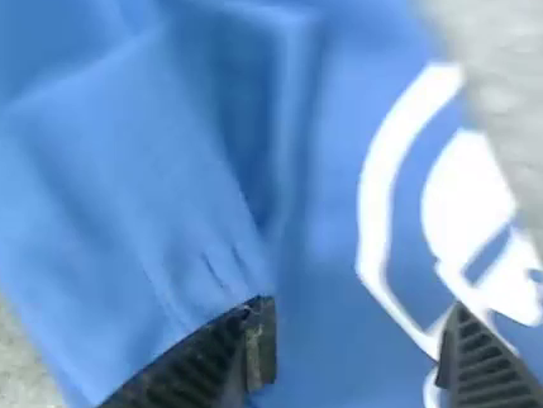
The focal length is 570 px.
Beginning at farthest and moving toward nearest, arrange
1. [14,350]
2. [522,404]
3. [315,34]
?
1. [14,350]
2. [315,34]
3. [522,404]

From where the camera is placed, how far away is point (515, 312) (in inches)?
5.61

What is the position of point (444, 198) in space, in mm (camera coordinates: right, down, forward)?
(43, -1, 140)

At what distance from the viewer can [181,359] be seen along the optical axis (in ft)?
0.359

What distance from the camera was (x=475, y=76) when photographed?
0.454 ft

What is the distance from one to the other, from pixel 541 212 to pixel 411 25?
0.060 meters

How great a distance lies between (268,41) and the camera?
0.417 feet

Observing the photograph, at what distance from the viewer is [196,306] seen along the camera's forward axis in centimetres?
14.0

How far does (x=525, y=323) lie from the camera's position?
5.63 inches

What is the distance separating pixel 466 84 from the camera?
13.9 cm

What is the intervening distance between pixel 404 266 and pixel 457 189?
0.079 ft

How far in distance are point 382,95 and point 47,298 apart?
92mm

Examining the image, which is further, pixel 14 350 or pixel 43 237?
pixel 14 350

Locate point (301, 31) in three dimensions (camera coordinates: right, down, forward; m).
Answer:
(0.007, -0.038, 0.127)

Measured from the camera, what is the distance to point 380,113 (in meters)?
0.132

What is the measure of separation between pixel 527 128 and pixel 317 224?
0.059 m

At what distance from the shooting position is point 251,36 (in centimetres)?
12.7

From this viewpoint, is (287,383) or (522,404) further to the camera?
(287,383)

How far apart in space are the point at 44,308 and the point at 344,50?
0.093 metres

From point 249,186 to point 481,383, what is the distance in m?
0.067

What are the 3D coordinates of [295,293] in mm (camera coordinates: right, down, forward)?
(6, 22, 141)

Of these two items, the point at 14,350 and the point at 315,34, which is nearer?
the point at 315,34

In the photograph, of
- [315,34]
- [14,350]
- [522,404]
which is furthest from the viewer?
[14,350]
